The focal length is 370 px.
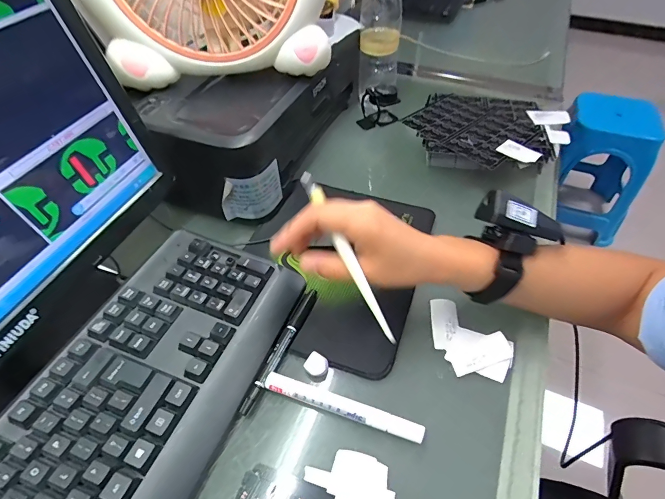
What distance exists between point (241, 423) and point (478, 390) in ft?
0.70

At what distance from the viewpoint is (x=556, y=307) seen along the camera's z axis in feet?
1.14

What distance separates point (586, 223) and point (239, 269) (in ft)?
5.12

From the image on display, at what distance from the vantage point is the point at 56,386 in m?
0.31

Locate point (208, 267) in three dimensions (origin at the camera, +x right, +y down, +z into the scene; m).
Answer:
(-0.128, 0.019, 0.396)

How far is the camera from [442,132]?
55.8cm

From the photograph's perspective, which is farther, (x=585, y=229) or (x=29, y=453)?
(x=585, y=229)

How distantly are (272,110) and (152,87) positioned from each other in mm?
147

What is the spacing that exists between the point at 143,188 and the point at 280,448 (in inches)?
11.54

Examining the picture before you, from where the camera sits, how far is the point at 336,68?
0.65 metres

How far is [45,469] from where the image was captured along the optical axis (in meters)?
0.27

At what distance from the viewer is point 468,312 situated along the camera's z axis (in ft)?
1.25

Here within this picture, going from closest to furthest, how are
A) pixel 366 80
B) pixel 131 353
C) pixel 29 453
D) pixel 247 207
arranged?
pixel 29 453, pixel 131 353, pixel 247 207, pixel 366 80

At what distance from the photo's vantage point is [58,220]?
0.33 metres

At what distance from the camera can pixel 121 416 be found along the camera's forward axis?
0.980ft

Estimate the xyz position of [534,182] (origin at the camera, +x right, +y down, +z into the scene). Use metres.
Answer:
(0.311, -0.103, 0.561)

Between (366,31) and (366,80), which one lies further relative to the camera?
(366,80)

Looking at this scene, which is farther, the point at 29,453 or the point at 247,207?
the point at 247,207

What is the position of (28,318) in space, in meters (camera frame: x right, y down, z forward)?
(-0.247, 0.057, 0.316)

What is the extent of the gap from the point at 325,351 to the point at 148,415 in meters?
0.16

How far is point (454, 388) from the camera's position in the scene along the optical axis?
0.34 meters

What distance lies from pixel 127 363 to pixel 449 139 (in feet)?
1.60

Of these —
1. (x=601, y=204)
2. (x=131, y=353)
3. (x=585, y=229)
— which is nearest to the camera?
(x=131, y=353)
